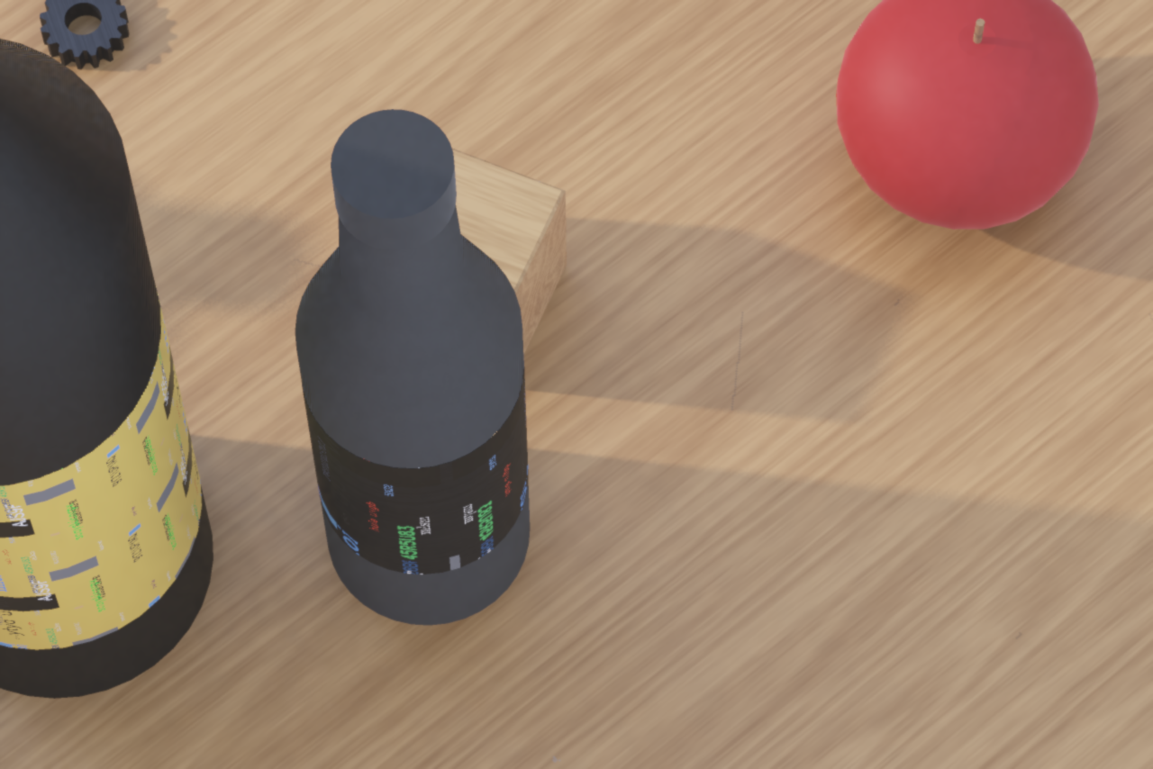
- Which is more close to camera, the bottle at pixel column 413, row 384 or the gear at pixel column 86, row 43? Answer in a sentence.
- That's the bottle.
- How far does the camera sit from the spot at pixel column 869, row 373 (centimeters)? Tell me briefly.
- About 118.5 centimetres.
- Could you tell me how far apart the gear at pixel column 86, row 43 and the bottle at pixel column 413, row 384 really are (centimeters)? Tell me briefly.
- 26.0 centimetres or so.
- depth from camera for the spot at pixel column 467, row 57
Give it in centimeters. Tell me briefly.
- Depth: 123.1 centimetres.
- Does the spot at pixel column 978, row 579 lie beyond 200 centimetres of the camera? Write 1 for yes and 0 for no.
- 0
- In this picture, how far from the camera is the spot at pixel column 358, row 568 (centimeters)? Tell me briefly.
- 112.9 centimetres from the camera.
